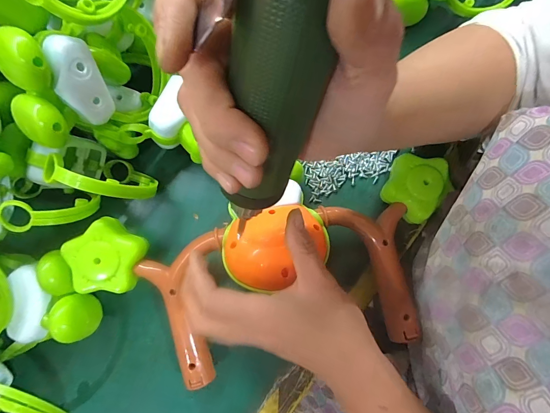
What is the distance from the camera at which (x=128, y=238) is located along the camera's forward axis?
28.1cm

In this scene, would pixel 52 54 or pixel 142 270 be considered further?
pixel 142 270

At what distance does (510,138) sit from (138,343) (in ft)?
1.194

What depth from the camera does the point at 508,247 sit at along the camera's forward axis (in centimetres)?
19.0

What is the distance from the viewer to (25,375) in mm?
297

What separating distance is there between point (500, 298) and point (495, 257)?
0.95 inches

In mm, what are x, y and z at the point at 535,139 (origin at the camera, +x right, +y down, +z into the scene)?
(165, -42, 198)

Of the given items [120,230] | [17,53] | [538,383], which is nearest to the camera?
[538,383]

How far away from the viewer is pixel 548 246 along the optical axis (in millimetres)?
174

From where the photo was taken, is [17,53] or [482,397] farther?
[17,53]

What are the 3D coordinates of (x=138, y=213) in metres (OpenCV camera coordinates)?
(-0.152, 0.008, 0.346)

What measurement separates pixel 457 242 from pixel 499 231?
0.032 meters

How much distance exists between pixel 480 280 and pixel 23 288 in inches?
14.53

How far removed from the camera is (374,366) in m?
0.212

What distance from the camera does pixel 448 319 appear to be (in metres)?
0.213

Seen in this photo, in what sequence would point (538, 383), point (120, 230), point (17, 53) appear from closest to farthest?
point (538, 383) → point (17, 53) → point (120, 230)

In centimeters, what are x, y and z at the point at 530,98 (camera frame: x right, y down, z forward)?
(20.3, -8.6, 24.8)

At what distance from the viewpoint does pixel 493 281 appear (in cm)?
19.2

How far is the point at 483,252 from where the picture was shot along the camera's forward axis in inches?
7.92

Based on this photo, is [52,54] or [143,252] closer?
[52,54]

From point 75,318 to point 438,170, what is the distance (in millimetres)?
367

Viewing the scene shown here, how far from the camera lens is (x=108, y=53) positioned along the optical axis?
0.274m

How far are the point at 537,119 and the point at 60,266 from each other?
0.388m
